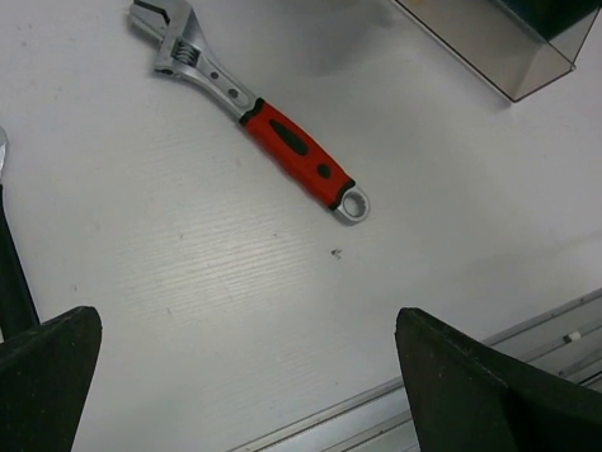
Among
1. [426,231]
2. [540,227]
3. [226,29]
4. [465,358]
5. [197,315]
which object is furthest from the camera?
[540,227]

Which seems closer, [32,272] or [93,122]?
[32,272]

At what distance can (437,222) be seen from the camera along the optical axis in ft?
1.511

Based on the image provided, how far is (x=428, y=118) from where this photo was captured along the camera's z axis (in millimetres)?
484

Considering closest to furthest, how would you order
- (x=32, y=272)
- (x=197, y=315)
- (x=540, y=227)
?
(x=32, y=272) → (x=197, y=315) → (x=540, y=227)

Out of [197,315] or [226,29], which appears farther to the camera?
[226,29]

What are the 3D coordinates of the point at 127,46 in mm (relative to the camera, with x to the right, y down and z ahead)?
(-135, -140, 387)

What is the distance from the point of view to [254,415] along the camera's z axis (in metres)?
0.358

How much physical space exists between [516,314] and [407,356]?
14.79 inches

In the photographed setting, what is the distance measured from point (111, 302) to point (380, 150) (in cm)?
26.4

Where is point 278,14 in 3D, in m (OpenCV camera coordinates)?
(-0.020, -0.185, 0.448)

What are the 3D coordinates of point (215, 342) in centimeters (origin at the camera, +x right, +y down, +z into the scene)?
(-6.4, 8.6, 35.9)

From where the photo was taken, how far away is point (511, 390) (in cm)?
8.4

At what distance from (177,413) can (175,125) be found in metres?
0.217

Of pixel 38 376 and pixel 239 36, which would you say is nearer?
pixel 38 376

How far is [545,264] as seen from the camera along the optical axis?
49.8cm

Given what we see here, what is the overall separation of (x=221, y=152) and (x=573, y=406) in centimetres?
34.9

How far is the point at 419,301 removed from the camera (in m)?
0.434

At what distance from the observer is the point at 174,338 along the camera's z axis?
34.9 cm

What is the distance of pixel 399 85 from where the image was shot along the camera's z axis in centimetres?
47.9

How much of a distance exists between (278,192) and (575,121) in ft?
1.171

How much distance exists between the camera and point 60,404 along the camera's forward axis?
0.116 metres

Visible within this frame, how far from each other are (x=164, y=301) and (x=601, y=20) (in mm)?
590
